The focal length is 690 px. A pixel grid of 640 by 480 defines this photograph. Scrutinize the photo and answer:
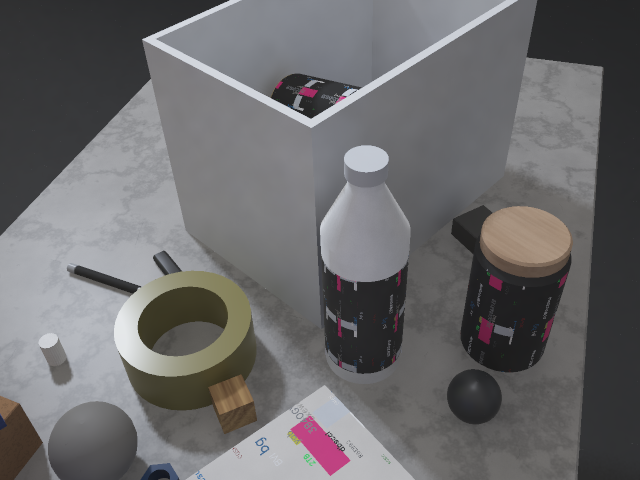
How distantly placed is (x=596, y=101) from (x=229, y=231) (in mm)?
526

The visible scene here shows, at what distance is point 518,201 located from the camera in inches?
29.45

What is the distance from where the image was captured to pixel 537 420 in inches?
21.77

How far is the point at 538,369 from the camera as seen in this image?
1.931ft

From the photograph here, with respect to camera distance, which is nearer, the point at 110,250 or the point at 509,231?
the point at 509,231

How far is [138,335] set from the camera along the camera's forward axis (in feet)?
1.866

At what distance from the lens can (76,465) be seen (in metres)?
0.483

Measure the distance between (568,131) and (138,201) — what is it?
51.9 cm

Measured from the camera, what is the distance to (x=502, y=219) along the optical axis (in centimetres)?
53.2

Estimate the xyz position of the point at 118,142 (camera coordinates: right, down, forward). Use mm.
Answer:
(-251, -121, 854)

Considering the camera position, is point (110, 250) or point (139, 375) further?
point (110, 250)

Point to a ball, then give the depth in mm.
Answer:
(92,443), 485 mm

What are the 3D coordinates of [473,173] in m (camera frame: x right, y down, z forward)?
(0.160, -0.069, 0.716)

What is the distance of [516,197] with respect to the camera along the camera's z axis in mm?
753

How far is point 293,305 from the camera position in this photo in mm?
643

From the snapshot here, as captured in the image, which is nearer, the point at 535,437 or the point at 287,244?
the point at 535,437

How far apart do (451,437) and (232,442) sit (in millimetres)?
174

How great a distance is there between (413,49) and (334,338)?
37.0 cm
